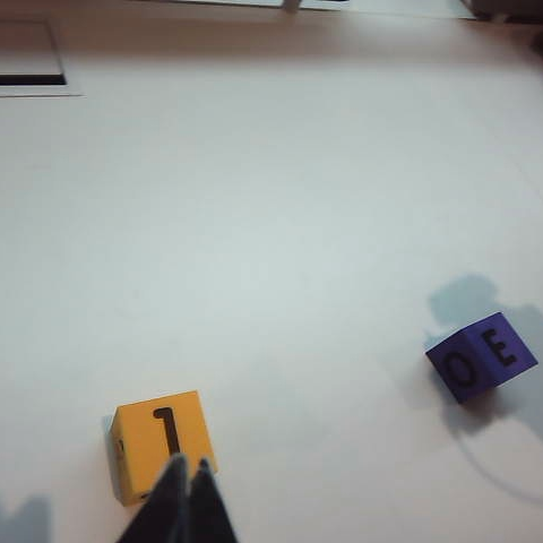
How far is the purple block at [481, 356] located from the yellow block at [153, 436]? Measure in millimeters. A rough figure will do. Spell it out.
Two hundred sixty-nine millimetres
Compute the real length of the purple block at [481, 356]. Measure in millimeters. A rough figure will do. Spell it out.
Seventy-two millimetres
